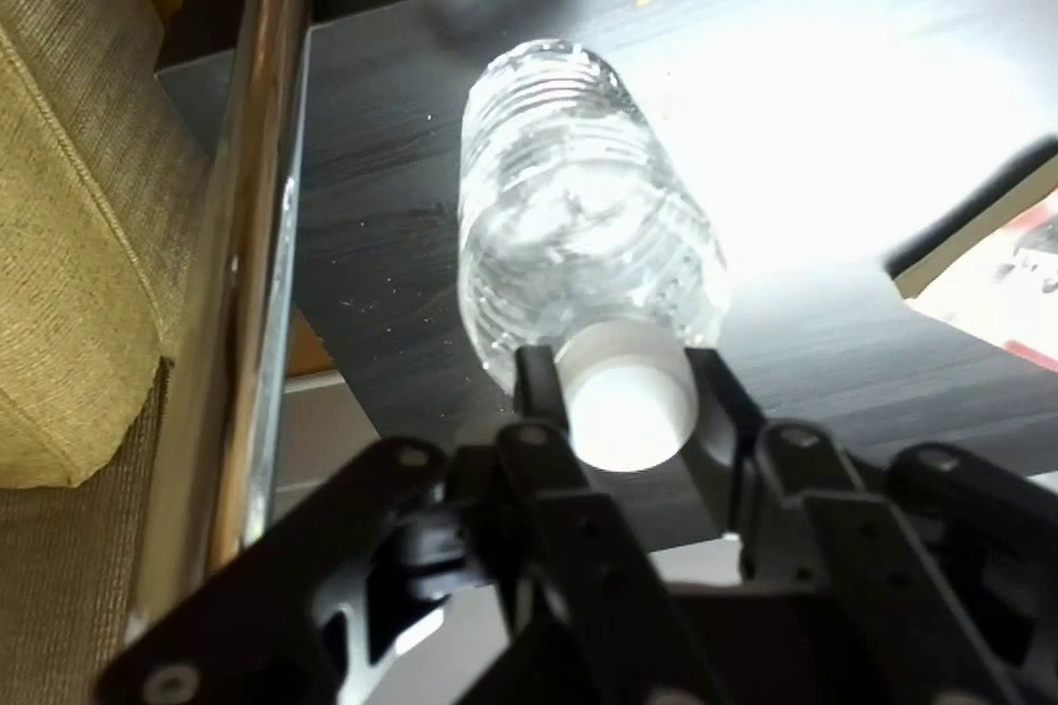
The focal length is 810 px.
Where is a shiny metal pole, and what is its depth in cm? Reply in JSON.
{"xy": [213, 463], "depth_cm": 16.8}
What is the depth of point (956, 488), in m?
0.113
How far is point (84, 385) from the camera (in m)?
0.490
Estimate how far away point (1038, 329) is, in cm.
47.1
